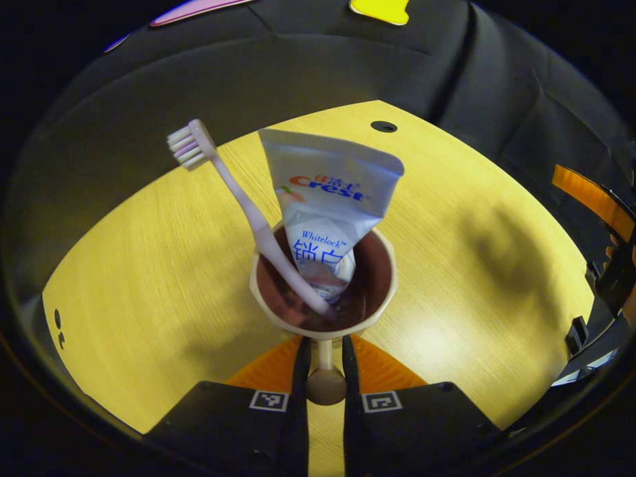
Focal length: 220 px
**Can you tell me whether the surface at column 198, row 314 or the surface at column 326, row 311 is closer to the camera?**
The surface at column 326, row 311.

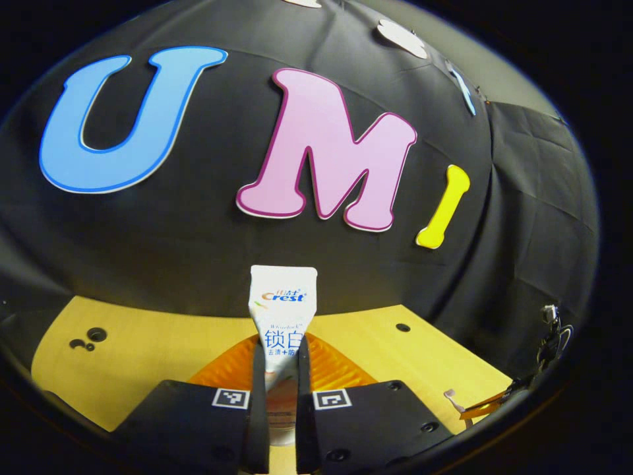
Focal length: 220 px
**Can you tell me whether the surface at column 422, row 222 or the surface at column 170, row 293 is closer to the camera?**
The surface at column 170, row 293.

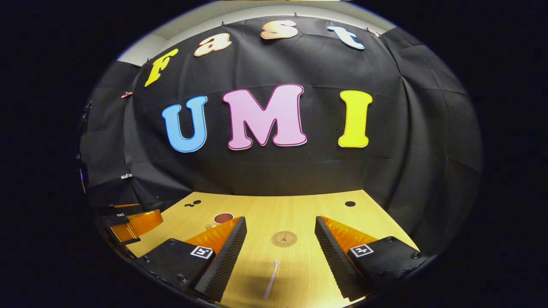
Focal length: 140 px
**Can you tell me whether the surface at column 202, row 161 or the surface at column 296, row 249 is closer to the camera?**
The surface at column 296, row 249.

